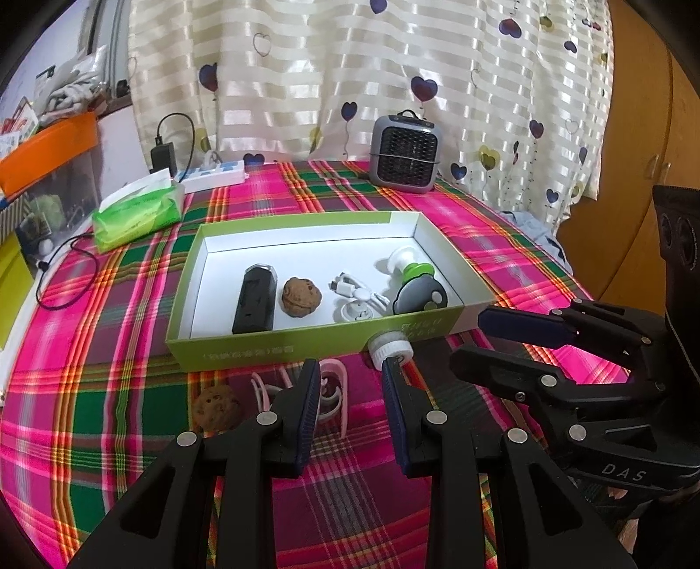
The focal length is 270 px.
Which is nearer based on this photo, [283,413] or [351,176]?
[283,413]

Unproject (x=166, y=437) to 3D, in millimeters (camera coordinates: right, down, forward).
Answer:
(-114, 87, 122)

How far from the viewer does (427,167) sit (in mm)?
402

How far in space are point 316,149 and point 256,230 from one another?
36.8 centimetres

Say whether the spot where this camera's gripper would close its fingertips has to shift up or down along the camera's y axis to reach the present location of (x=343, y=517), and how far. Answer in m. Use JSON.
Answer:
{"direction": "down", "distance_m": 0.081}

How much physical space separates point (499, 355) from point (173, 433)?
18.5 cm

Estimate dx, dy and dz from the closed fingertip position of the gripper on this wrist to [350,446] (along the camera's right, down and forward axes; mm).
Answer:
(0, 51, 8)

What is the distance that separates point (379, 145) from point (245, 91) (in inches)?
10.90

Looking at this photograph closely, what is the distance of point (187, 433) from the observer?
65 mm

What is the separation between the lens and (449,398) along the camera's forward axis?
0.549ft

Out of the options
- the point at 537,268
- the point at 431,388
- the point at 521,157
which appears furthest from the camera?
the point at 521,157

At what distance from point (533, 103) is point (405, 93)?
479mm

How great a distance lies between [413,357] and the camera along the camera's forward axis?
0.191 m

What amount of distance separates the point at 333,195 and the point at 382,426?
342mm

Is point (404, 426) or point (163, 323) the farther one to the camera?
point (163, 323)

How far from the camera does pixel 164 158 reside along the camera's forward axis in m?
0.340

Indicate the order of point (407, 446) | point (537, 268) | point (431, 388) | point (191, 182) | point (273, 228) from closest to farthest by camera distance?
point (407, 446) → point (431, 388) → point (273, 228) → point (537, 268) → point (191, 182)

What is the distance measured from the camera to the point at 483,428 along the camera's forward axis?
150 millimetres

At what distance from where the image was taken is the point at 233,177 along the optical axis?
1.310 feet

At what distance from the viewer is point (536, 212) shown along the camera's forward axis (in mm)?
752

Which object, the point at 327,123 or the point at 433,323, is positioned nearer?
the point at 433,323

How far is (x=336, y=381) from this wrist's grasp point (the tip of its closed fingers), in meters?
0.035

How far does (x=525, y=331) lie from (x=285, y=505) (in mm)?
162

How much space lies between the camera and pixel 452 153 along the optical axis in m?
0.575

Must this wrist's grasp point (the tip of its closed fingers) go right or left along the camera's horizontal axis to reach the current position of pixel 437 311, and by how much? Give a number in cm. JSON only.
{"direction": "right", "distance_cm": 6.0}

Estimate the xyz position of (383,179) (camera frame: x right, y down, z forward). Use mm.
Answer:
(57, -199, 424)

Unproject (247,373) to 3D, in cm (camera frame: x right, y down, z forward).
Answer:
(-6.8, 5.1, 16.5)
